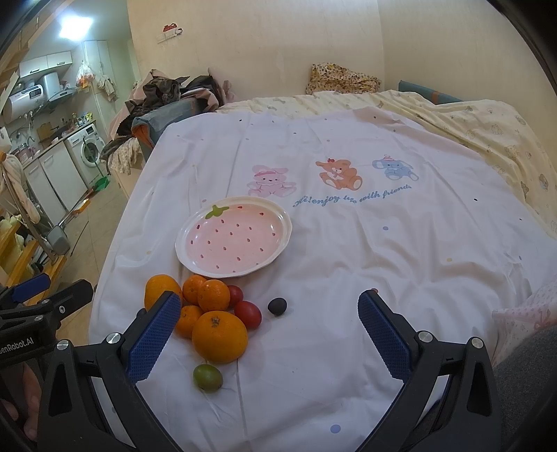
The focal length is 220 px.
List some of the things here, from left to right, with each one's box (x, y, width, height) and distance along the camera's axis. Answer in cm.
- green dustpan: [93, 163, 17, 29], 198.5 cm
- pile of clothes: [101, 70, 124, 105], 74.5 cm
- orange fruit: [144, 274, 39, 36], 24.7 cm
- pink strawberry plate: [175, 196, 117, 83], 37.8 cm
- orange fruit: [175, 305, 28, 34], 24.0 cm
- orange fruit: [182, 275, 25, 30], 26.8 cm
- orange fruit: [192, 310, 56, 53], 19.6 cm
- green fruit: [193, 364, 30, 28], 17.3 cm
- orange fruit: [197, 280, 33, 32], 23.9 cm
- red tomato: [228, 285, 16, 23], 26.7 cm
- red tomato: [234, 300, 28, 29], 24.2 cm
- black round fruit: [268, 298, 19, 18], 25.3 cm

